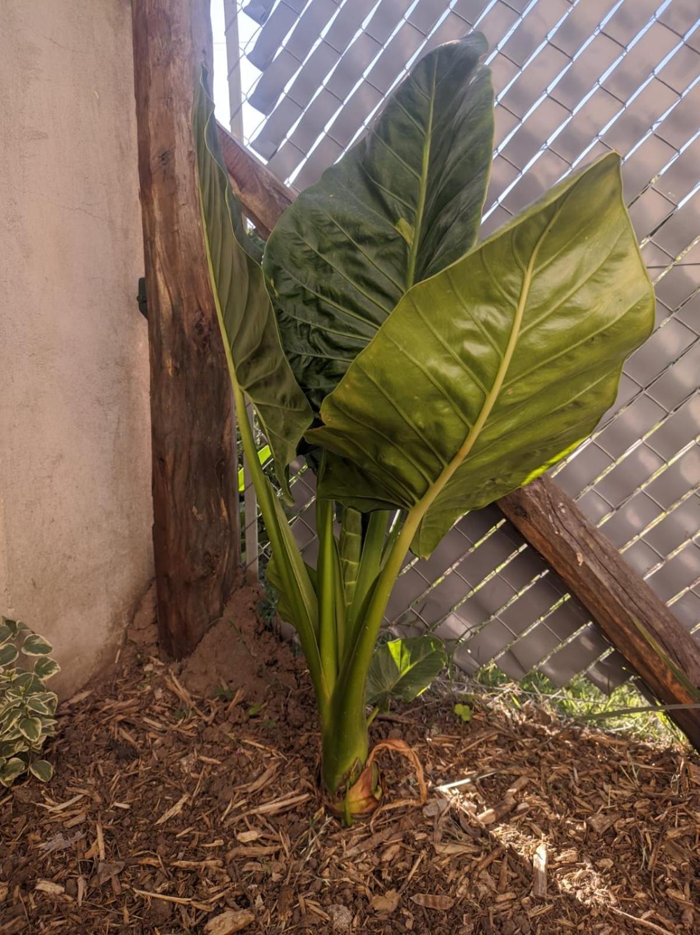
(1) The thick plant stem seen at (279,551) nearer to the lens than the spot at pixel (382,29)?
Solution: Yes.
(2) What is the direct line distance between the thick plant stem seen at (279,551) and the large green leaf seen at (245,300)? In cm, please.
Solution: 35.9 centimeters.
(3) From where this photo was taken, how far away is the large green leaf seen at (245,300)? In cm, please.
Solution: 125.0 centimeters.
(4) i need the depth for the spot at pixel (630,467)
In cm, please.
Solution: 166.6 centimeters.
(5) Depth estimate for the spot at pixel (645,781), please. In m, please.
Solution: 1.550 meters.
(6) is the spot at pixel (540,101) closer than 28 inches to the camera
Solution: No.
